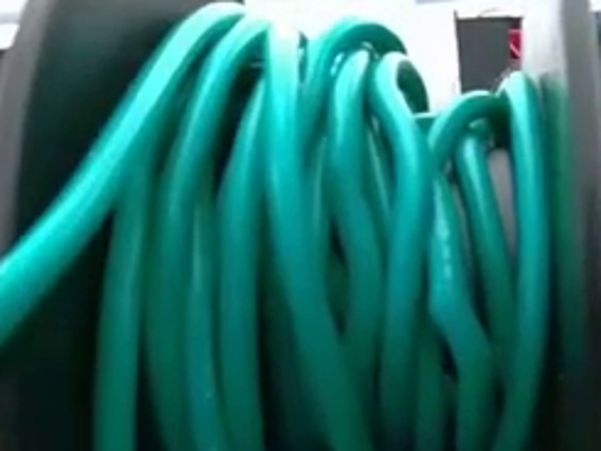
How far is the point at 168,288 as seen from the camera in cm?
8.3

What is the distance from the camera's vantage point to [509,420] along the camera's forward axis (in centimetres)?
7.5

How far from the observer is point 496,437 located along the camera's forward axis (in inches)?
3.01

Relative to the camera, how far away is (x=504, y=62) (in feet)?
14.819
